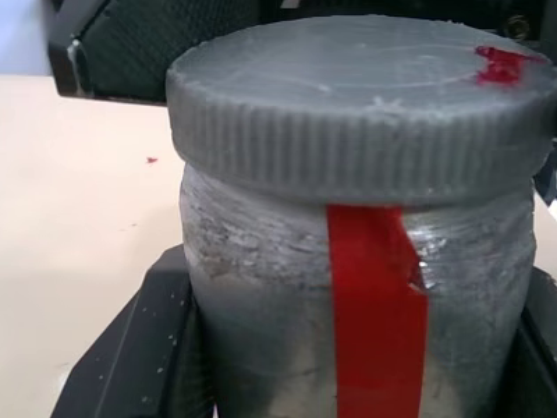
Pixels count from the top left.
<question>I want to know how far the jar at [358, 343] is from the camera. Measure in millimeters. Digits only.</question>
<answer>60</answer>
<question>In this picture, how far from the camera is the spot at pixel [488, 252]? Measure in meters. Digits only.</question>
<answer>0.060</answer>
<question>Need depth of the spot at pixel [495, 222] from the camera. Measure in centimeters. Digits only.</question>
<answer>6.0</answer>
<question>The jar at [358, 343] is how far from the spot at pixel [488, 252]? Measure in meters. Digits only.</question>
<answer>0.018</answer>
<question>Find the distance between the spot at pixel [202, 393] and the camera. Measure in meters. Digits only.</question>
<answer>0.074</answer>
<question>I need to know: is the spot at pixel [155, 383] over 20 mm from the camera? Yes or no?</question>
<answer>Yes.</answer>
